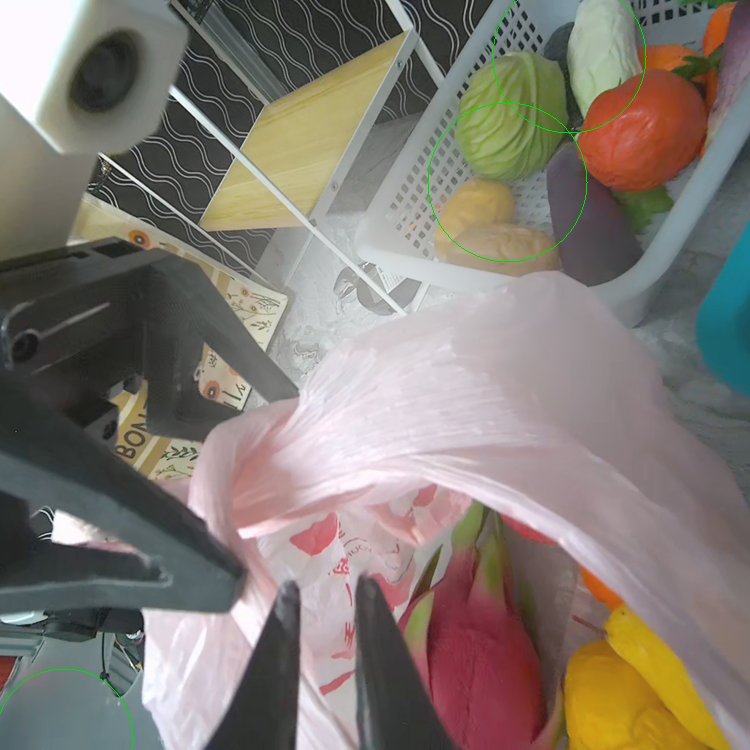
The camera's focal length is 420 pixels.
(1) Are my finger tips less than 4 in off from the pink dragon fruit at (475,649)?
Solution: nope
